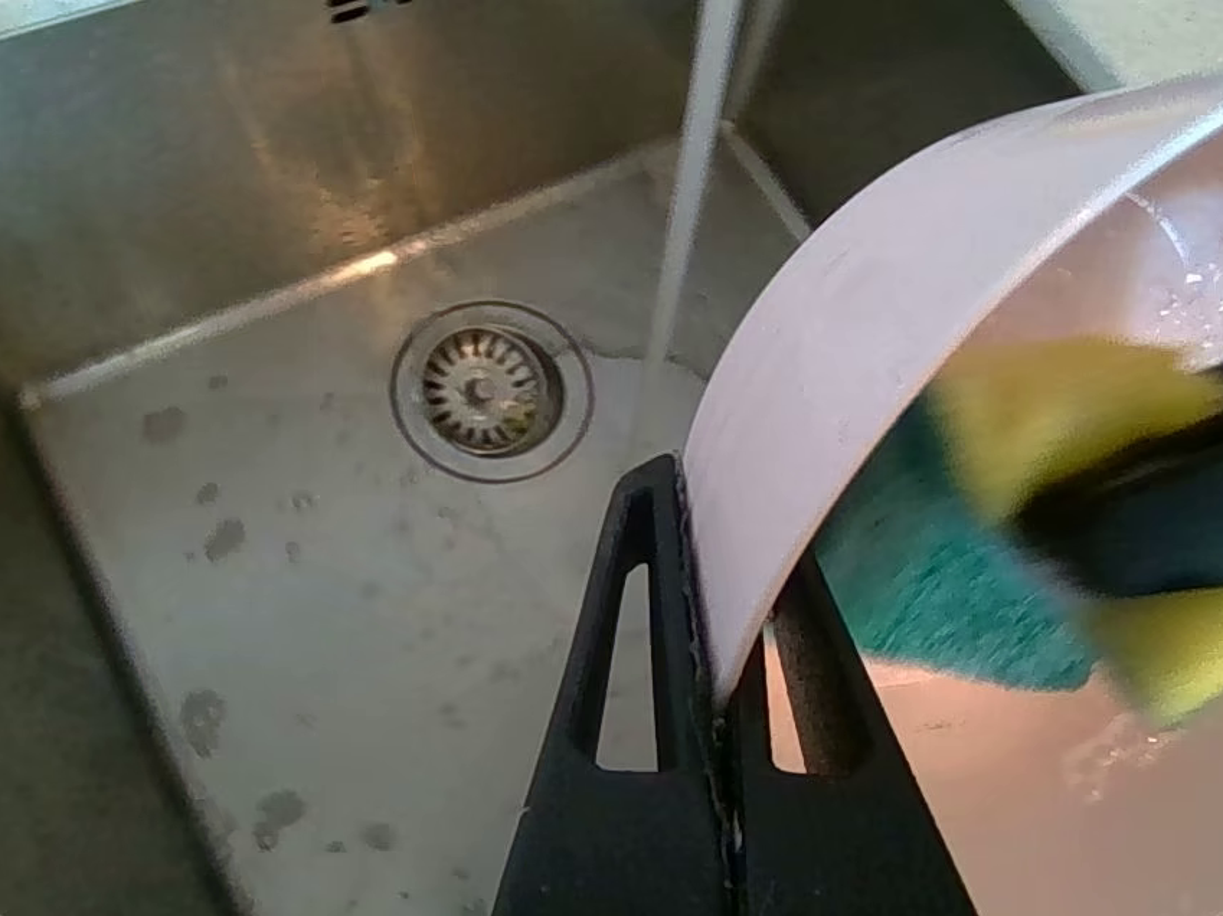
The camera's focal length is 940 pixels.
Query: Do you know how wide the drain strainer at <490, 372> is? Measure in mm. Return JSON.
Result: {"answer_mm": 117}
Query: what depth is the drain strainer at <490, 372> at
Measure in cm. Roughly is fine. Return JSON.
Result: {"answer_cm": 56}
